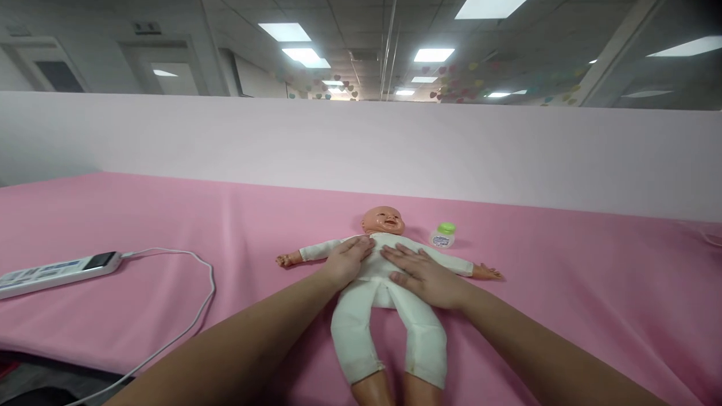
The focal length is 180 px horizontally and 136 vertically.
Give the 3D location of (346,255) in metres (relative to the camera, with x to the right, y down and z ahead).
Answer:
(-0.027, 0.120, 0.317)

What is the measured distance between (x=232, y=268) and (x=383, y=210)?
40.0 centimetres

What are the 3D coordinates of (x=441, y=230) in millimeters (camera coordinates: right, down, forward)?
(206, 94, 490)

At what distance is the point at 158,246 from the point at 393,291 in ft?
1.994

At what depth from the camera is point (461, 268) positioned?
0.415m

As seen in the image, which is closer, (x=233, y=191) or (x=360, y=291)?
(x=360, y=291)

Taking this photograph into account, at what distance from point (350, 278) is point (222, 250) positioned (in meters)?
0.357

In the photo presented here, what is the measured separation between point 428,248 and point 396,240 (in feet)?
0.260

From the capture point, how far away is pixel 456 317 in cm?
33.8

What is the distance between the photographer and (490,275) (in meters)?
0.421

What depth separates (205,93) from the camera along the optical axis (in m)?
1.858

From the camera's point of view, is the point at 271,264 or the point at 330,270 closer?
the point at 330,270

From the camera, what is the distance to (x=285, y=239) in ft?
1.664

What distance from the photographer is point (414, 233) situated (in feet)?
1.901

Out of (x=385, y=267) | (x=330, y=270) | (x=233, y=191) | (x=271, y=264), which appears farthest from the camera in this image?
(x=233, y=191)

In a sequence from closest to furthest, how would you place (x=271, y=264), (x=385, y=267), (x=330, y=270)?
(x=330, y=270)
(x=385, y=267)
(x=271, y=264)

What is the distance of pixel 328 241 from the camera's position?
0.450 metres

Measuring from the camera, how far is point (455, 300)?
0.282 m

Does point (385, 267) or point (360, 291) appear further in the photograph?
point (385, 267)

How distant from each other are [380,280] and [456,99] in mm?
2281

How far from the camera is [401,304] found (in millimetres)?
292

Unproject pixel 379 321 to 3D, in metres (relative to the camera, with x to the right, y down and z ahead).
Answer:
(0.030, 0.266, 0.313)

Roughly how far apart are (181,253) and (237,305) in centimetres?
25.7
